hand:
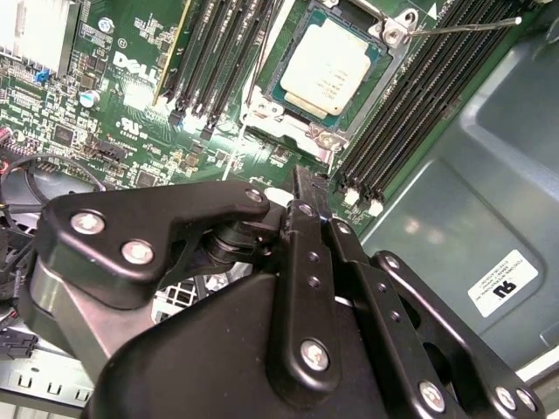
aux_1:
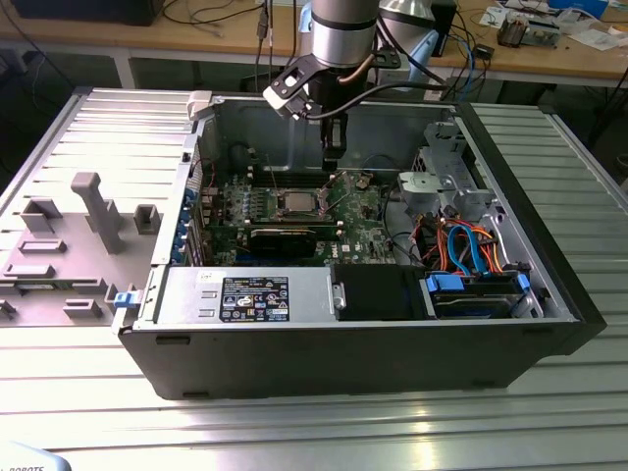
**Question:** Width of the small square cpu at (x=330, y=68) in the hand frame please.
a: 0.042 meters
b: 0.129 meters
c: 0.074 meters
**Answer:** a

